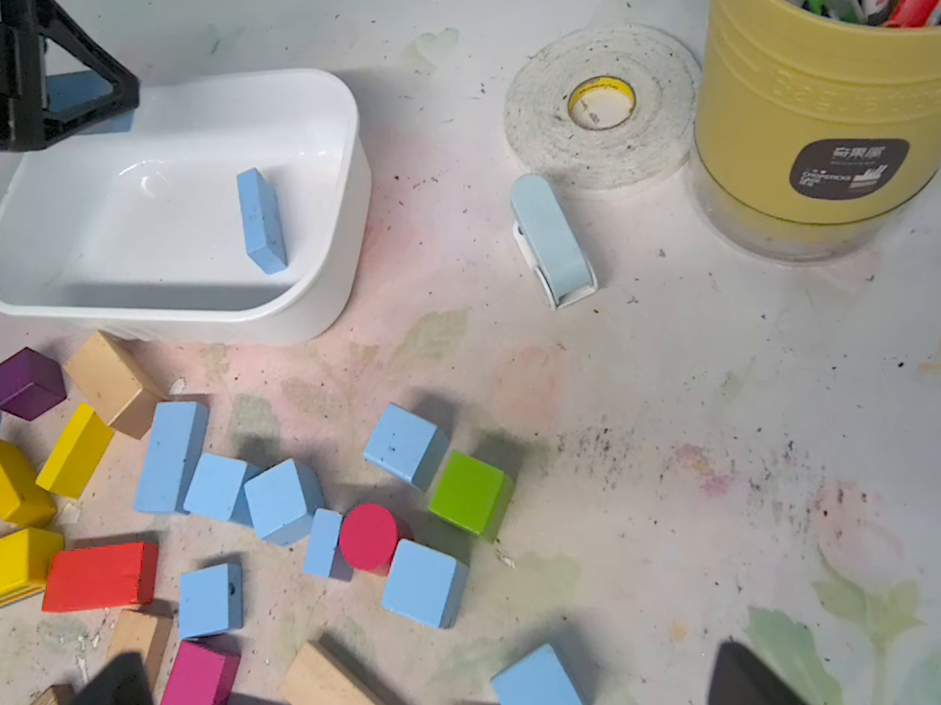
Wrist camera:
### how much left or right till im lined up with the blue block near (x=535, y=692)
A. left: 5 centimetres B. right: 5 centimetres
B

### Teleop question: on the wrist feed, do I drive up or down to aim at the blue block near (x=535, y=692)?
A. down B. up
A

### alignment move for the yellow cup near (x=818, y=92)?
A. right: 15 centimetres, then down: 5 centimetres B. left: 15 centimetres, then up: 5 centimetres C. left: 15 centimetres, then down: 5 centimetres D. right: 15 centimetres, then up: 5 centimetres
D

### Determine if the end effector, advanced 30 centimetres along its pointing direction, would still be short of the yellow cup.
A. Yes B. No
B

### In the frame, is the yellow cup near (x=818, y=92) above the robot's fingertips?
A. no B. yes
B

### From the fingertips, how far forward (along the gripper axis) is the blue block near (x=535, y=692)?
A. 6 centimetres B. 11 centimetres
B

